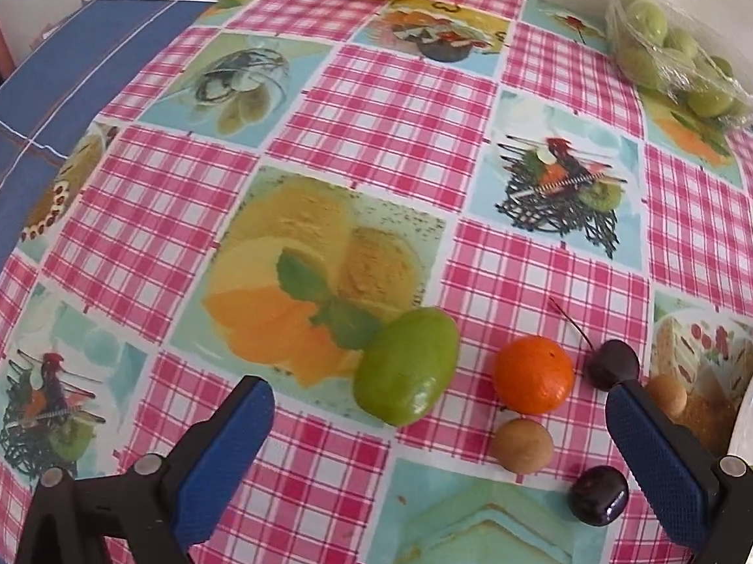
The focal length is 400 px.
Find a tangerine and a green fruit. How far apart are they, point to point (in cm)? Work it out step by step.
Tangerine: at (532, 366), depth ≈ 16.0 cm
Green fruit: at (405, 368), depth ≈ 15.0 cm
Gap in the image plane ≈ 5.2 cm
Depth gap = 16.0 − 15.0 = 1.0 cm
Total distance = √(gap in the image plane² + depth gap²) = √(5.2² + 1.0²) = 5.3 cm
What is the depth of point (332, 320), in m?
0.185
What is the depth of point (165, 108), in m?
0.227
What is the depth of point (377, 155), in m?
0.232
